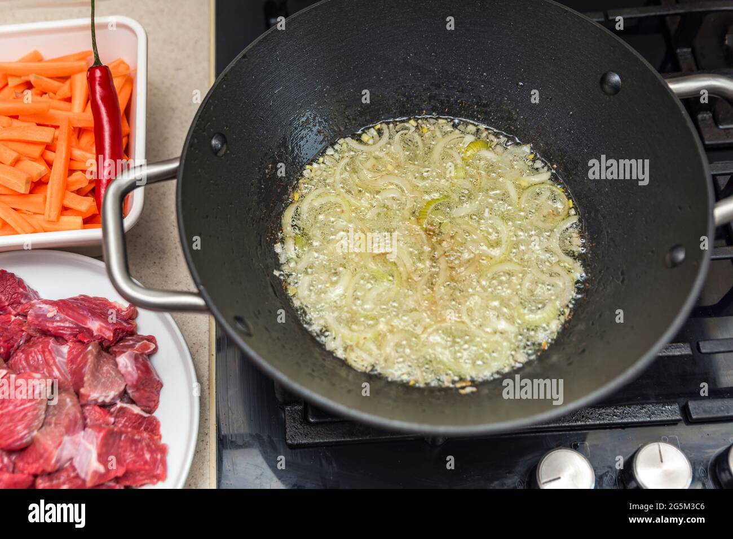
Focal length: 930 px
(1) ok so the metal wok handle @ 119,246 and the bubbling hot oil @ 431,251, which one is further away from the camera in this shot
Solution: the bubbling hot oil
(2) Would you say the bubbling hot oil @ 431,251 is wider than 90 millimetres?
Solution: yes
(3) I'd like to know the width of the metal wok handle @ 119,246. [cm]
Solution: ~8 centimetres
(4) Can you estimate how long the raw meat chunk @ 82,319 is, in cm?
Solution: ~8 centimetres
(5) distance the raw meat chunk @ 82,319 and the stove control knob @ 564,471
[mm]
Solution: ~336 millimetres
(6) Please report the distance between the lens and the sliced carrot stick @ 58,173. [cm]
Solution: ~67 centimetres
